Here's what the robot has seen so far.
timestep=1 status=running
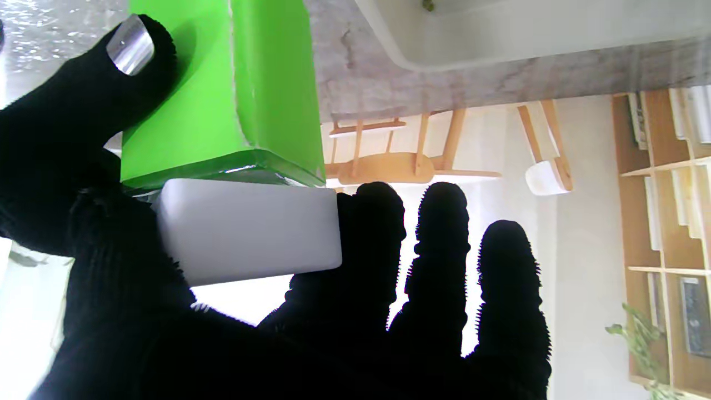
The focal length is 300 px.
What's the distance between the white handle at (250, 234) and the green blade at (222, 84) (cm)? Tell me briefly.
roughly 5.0 centimetres

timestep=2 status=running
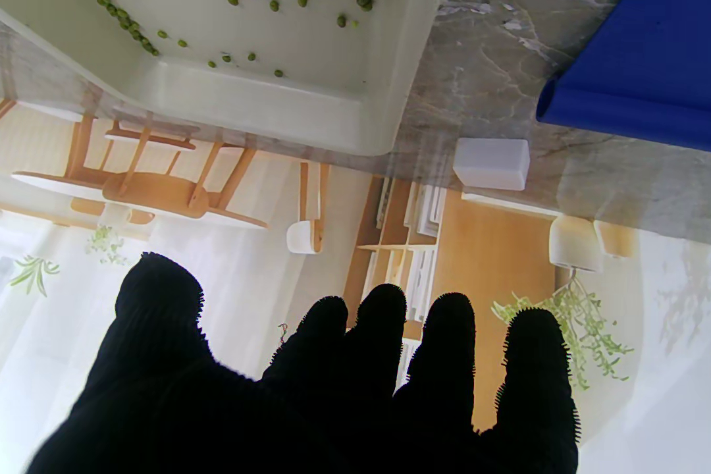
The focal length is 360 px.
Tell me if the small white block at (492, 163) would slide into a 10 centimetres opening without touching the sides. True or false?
true

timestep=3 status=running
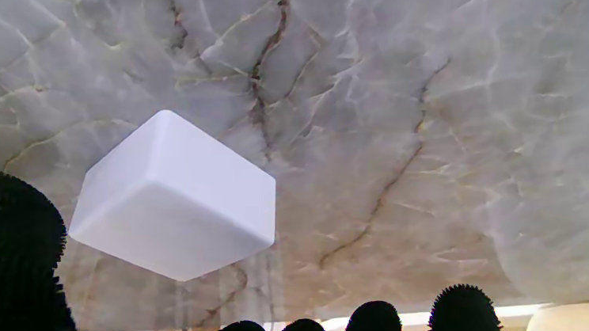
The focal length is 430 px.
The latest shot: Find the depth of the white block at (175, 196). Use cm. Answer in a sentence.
It's roughly 14.3 centimetres from the lens.

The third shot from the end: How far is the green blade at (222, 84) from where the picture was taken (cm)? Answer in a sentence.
It's 9.6 centimetres away.

